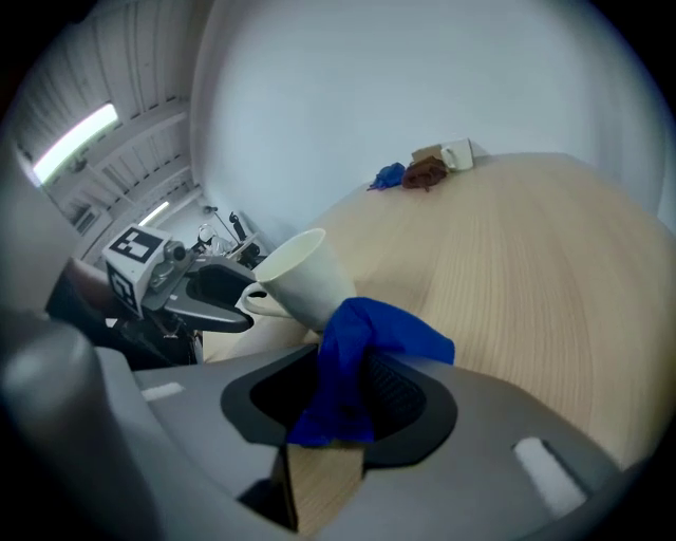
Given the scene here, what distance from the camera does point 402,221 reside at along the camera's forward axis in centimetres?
29.8

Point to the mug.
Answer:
(300, 275)

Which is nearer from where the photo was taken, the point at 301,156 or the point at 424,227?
the point at 424,227

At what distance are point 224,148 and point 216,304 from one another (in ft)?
7.743

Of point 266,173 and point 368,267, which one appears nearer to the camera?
point 368,267

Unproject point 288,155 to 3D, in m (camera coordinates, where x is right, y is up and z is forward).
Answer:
(-0.391, 0.880, 1.064)

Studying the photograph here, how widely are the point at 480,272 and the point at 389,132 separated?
31.55 inches

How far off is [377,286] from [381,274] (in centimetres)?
2.3

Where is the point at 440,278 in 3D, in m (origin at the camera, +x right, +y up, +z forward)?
(0.112, -0.011, 0.157)

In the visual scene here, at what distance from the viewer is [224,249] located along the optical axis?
2093 millimetres

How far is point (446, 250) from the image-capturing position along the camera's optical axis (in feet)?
0.605

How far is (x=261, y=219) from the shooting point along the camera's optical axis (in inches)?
82.81

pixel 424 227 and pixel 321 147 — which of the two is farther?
pixel 321 147

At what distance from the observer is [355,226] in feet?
1.286

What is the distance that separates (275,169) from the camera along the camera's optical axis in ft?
4.110

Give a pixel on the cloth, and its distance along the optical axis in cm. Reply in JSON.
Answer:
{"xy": [359, 349], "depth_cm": 9.1}

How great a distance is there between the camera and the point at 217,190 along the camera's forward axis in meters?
2.586

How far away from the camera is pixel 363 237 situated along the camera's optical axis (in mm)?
321

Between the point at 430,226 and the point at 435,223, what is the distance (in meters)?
0.012
